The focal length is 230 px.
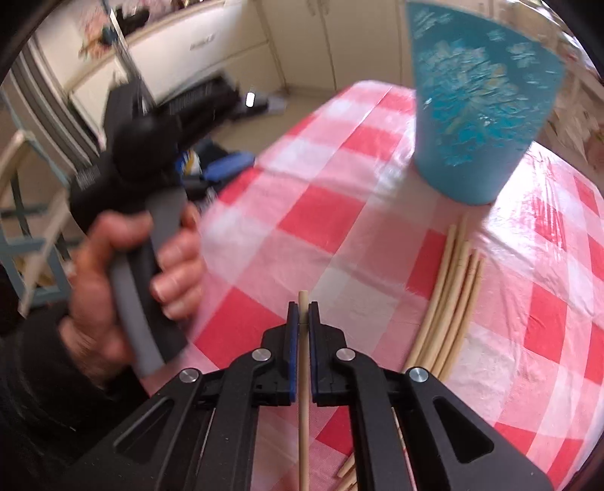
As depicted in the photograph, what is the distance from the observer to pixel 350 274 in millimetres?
168

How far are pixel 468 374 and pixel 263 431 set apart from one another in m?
0.14

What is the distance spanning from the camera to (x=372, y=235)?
18.0 cm

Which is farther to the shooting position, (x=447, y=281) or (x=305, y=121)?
(x=305, y=121)

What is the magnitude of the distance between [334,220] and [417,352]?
12.3 cm

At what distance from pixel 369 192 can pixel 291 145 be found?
11.4 centimetres

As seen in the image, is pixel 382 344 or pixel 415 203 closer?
pixel 382 344

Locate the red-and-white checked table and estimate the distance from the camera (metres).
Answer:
(332, 211), 0.198 metres

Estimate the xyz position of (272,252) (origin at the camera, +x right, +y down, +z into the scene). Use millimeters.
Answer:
(-26, 0, 187)

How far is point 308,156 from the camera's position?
0.783 feet

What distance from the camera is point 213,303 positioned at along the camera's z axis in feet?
0.56

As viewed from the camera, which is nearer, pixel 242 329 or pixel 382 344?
pixel 382 344

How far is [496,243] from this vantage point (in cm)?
15.3

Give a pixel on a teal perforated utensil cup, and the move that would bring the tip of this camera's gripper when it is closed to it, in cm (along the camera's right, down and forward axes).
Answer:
(479, 110), offset (12.4, -13.8, -2.4)

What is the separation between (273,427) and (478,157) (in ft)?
0.82

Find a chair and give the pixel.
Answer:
(26, 234)

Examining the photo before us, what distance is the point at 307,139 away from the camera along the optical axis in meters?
0.26

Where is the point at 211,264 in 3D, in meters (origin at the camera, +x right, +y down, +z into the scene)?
(-0.080, 0.009, 0.191)

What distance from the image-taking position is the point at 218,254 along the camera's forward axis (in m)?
0.19

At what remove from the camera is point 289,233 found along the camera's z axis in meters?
0.19
